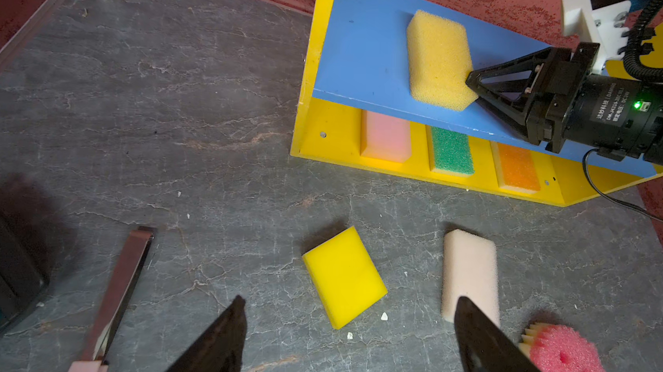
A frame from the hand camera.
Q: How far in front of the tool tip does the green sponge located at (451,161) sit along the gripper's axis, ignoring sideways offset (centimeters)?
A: 31.7 centimeters more.
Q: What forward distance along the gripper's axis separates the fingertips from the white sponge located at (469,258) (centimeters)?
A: 21.2 centimeters along the approach axis.
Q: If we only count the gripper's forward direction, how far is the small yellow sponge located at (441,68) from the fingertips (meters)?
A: About 0.240 meters, forward only.
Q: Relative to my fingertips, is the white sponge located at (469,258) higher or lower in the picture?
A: In the picture, the white sponge located at (469,258) appears higher than the fingertips.
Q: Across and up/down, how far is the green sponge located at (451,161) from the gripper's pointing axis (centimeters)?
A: Go 16.6 centimeters right and 10.1 centimeters down.
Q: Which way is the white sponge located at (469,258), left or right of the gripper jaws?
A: Easy: right.
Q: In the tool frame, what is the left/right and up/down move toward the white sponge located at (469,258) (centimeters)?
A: Move 17.0 centimeters right and 19.0 centimeters down.
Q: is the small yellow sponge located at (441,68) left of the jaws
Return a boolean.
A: false
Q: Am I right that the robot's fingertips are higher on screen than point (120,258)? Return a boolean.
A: False.
